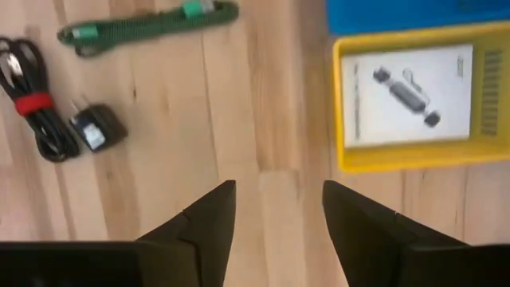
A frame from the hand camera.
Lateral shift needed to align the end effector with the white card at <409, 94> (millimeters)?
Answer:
right 129
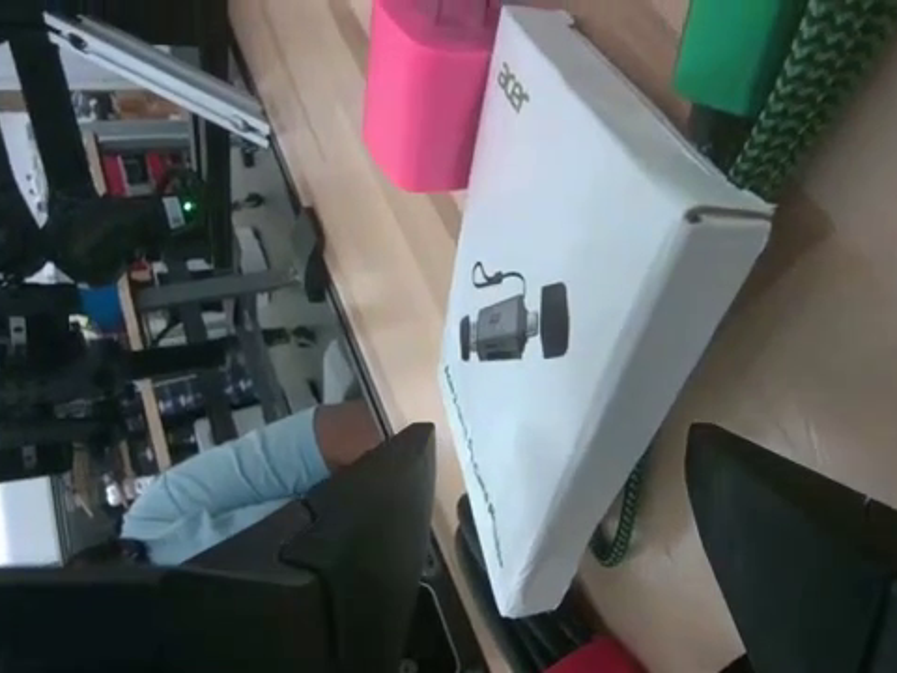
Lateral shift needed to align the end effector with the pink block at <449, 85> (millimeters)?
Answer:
left 23
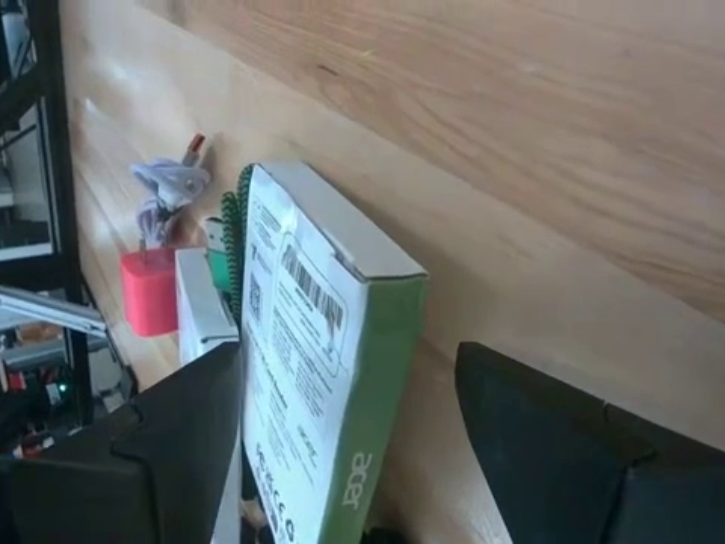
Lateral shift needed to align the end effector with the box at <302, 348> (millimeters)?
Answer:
left 11
